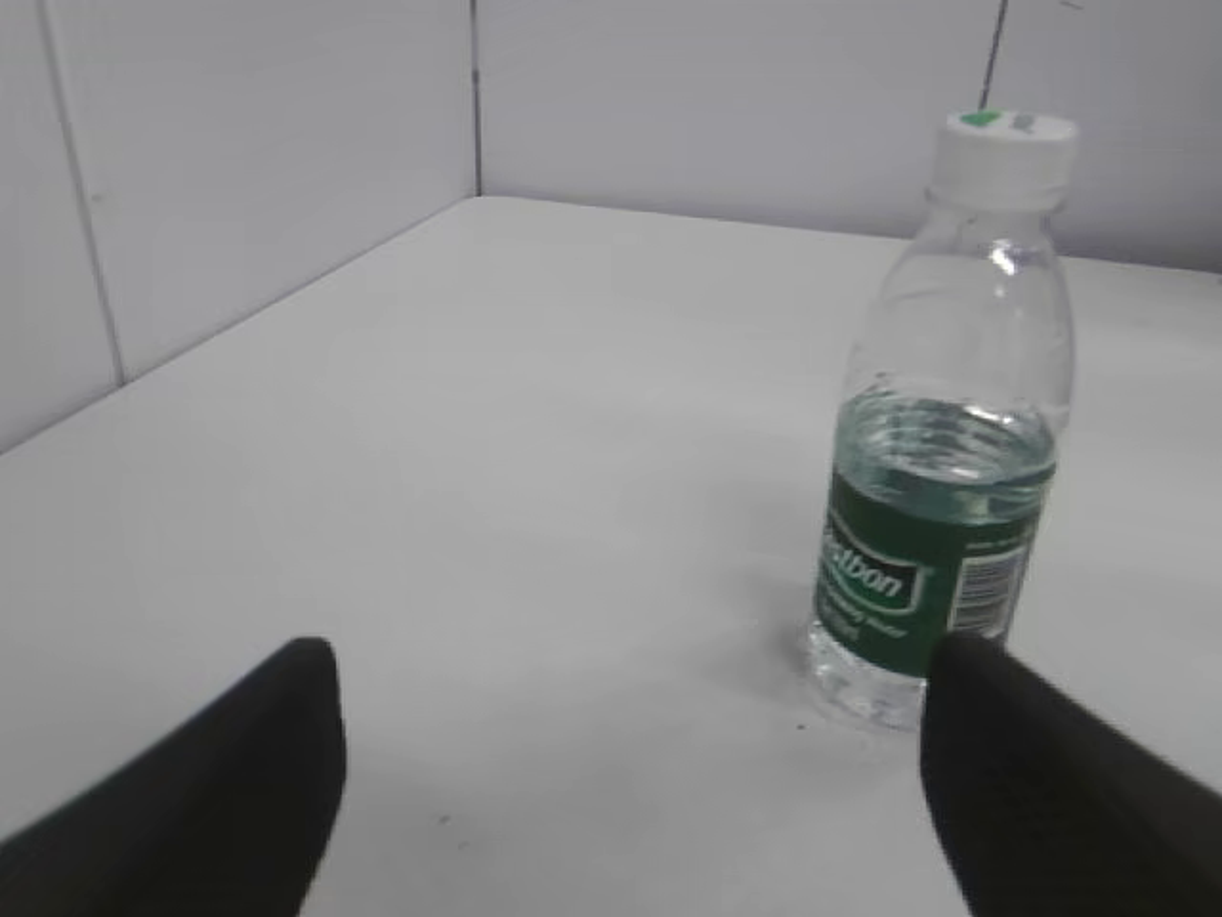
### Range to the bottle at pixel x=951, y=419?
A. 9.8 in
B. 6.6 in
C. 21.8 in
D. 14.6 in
A

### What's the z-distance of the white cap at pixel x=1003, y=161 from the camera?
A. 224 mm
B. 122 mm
A

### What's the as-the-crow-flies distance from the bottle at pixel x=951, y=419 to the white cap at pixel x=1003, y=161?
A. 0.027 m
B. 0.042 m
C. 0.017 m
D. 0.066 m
D

